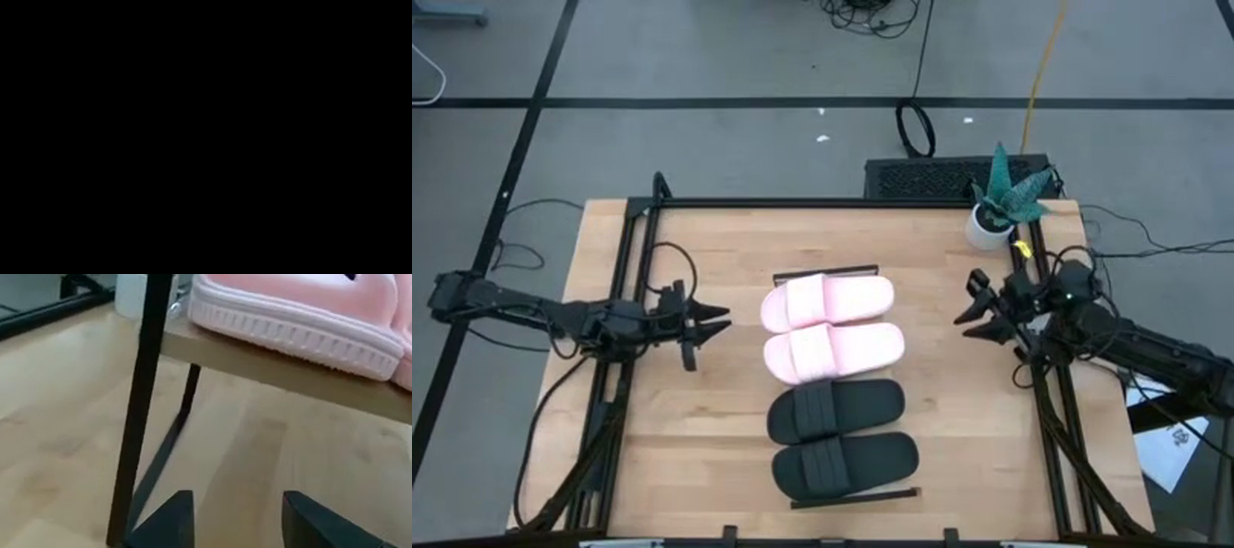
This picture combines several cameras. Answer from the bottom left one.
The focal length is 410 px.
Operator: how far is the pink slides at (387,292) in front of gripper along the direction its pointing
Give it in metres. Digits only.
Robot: 0.094
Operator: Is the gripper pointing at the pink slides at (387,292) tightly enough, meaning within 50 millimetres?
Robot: no
